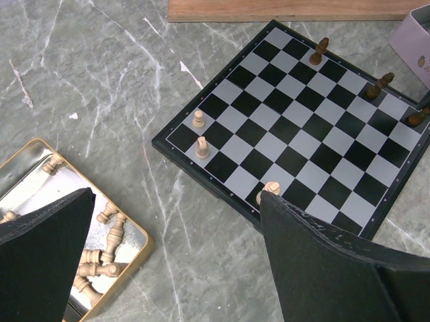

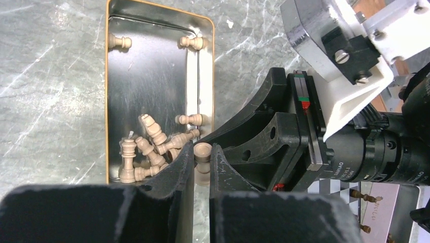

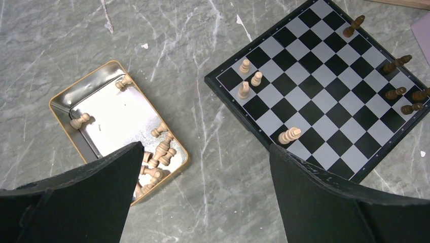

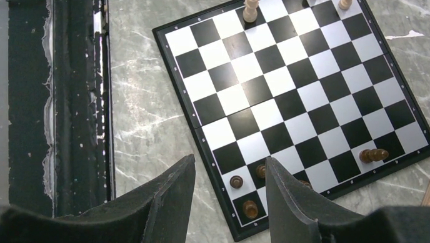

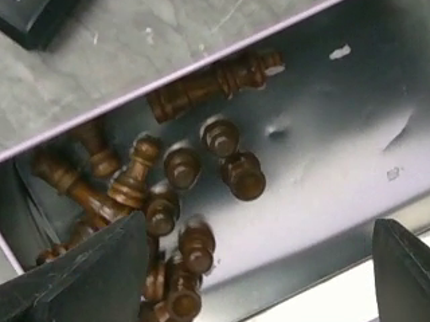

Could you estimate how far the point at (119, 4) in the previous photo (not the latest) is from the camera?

385 millimetres.

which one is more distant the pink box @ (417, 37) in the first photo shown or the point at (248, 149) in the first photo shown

The pink box @ (417, 37) in the first photo shown.

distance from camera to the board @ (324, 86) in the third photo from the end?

361 millimetres.

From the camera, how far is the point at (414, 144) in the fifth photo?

249 millimetres.

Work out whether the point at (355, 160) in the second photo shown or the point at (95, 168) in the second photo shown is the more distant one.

The point at (95, 168) in the second photo shown.

